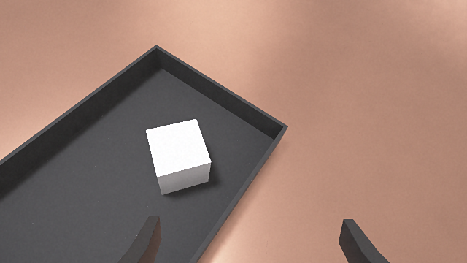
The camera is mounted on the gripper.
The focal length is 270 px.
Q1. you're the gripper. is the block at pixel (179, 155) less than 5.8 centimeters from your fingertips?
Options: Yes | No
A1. No

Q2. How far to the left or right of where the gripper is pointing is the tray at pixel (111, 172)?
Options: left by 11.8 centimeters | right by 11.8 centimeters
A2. left by 11.8 centimeters

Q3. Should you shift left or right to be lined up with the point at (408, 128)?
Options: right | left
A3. right

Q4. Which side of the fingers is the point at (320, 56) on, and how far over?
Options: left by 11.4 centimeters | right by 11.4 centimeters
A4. right by 11.4 centimeters

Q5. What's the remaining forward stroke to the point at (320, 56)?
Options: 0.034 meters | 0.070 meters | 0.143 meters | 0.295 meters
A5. 0.295 meters

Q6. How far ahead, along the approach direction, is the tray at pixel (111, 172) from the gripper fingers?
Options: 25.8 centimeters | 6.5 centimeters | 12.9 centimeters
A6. 12.9 centimeters

